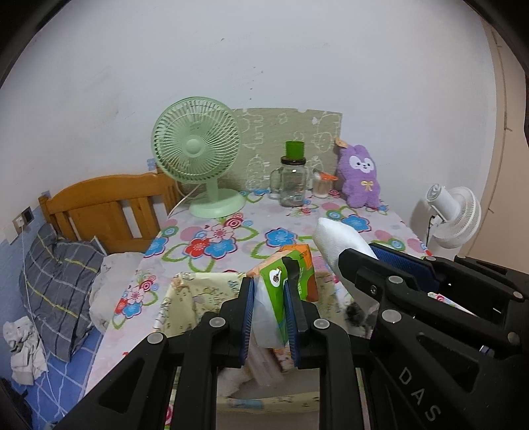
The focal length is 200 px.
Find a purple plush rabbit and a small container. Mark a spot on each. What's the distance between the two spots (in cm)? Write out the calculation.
Purple plush rabbit: pixel (359, 175), depth ≈ 57.2 cm
Small container: pixel (322, 185), depth ≈ 62.9 cm
Gap in the image plane ≈ 11.0 cm
Depth gap = 62.9 - 57.2 = 5.7 cm
Straight-line distance = √(gap in the image plane² + depth gap²) = √(11.0² + 5.7²) = 12.4 cm
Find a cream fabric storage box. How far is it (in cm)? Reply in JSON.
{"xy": [198, 291], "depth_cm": 25.1}
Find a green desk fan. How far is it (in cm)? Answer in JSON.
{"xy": [198, 152], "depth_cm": 40.8}
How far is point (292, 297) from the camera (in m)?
0.101
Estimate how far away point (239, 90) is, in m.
0.520
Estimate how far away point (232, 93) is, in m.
0.525
